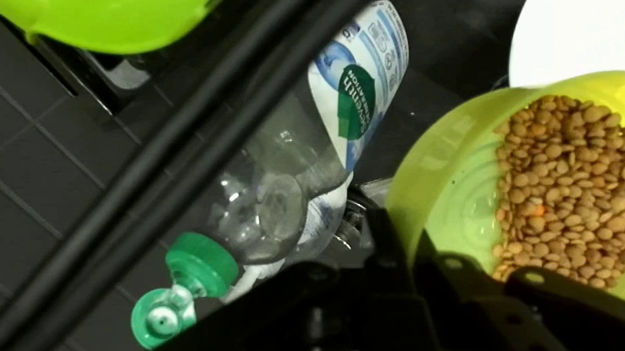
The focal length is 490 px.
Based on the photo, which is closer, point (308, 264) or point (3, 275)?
point (308, 264)

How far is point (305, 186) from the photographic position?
25.5 centimetres

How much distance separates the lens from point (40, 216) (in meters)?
0.351

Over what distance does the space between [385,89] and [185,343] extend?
0.252 m

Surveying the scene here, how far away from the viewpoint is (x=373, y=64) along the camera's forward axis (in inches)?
11.86

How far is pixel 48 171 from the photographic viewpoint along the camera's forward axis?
36.0 cm

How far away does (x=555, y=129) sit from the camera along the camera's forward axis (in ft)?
0.659

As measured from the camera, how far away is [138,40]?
6.61 inches

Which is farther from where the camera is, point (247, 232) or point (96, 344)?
point (96, 344)

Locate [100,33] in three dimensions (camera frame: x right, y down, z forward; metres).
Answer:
(-0.077, -0.052, 0.181)

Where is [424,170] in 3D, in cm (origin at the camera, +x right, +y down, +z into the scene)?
(3.6, -0.2, 15.9)

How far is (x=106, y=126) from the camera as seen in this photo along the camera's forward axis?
395 millimetres

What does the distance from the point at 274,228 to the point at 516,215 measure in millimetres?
106

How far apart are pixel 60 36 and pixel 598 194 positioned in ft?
0.724

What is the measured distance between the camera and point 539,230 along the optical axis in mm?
206

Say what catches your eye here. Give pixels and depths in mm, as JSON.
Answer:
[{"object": "green-capped bottle", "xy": [300, 166], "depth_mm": 252}]

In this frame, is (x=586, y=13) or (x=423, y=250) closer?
(x=423, y=250)

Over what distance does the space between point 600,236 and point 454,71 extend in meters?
0.188
